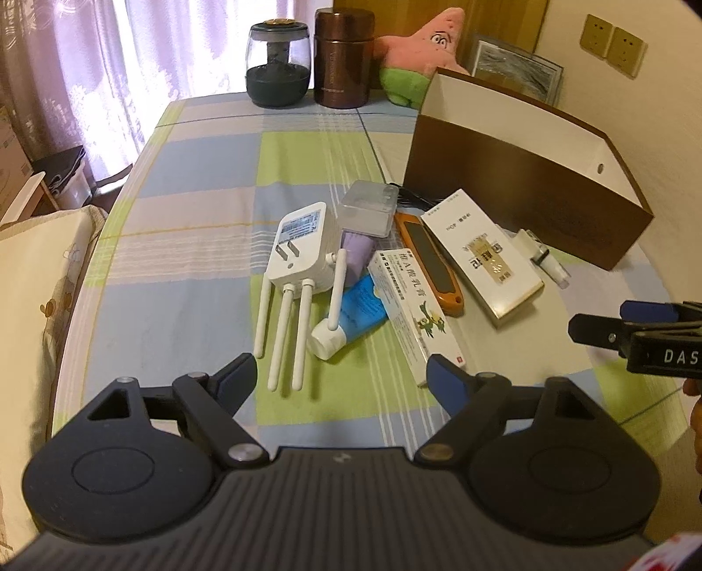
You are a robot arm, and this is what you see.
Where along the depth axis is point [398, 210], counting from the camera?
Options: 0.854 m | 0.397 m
0.397 m

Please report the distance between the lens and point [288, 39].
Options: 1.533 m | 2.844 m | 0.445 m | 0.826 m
0.445 m

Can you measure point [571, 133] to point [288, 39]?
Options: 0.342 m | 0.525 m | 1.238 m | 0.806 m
0.525 m

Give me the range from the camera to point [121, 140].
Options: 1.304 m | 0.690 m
1.304 m

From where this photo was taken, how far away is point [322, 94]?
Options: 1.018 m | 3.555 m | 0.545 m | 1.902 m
0.545 m

